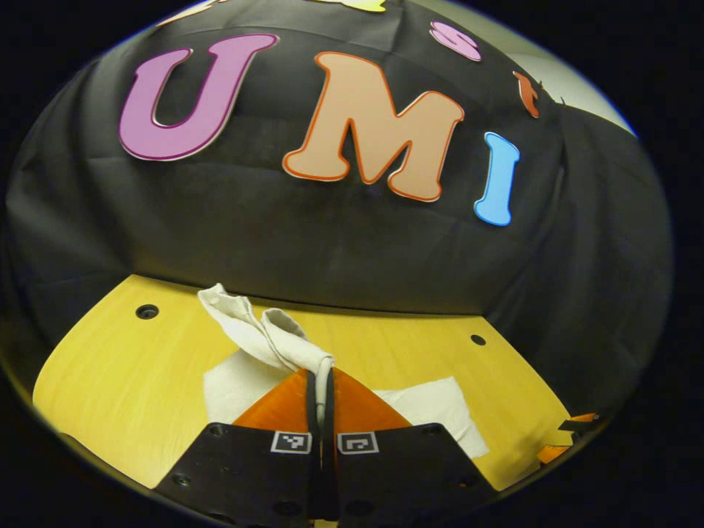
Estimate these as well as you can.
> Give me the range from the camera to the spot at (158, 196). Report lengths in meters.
Approximately 0.301 m.
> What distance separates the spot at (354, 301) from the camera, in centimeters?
Approximately 54.5 cm.
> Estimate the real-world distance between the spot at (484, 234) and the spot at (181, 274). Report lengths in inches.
Approximately 28.6 in.
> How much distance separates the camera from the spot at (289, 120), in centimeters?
Approximately 30.0 cm.
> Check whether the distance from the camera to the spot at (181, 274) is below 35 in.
Yes.
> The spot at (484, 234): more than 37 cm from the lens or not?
Yes.
